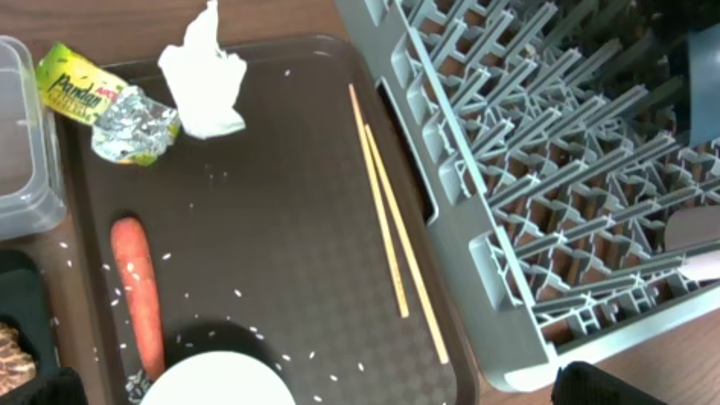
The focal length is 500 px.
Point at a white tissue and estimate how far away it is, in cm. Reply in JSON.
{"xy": [203, 70], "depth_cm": 45.6}
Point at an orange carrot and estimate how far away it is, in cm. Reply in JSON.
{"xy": [128, 238], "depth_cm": 40.0}
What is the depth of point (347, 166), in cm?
48.5
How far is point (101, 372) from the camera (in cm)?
39.1
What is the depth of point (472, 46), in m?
0.530
